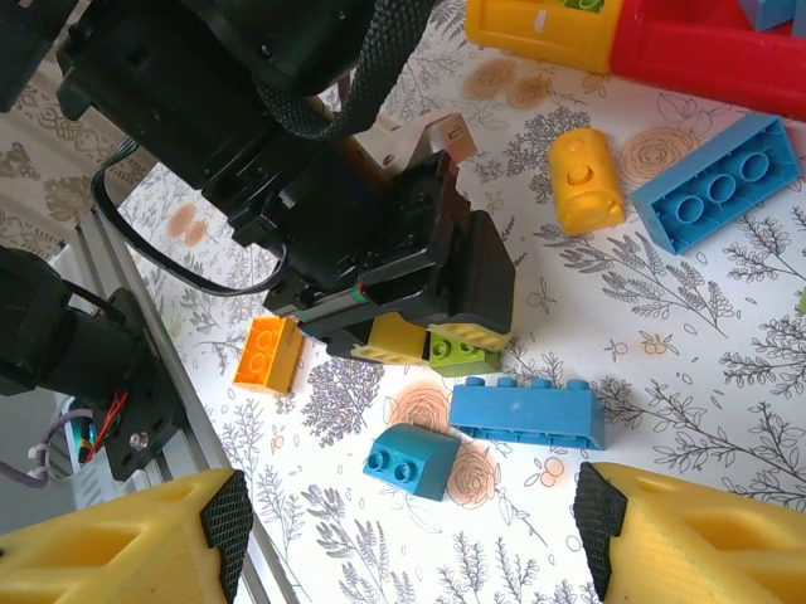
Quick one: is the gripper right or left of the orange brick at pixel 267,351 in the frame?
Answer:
Right
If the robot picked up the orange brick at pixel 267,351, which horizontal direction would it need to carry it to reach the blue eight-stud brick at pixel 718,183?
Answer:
Right
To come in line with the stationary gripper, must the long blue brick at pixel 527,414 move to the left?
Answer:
Yes
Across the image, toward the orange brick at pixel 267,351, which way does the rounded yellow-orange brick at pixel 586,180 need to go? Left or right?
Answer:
Left
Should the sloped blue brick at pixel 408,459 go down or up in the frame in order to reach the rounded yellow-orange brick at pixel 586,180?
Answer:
Up
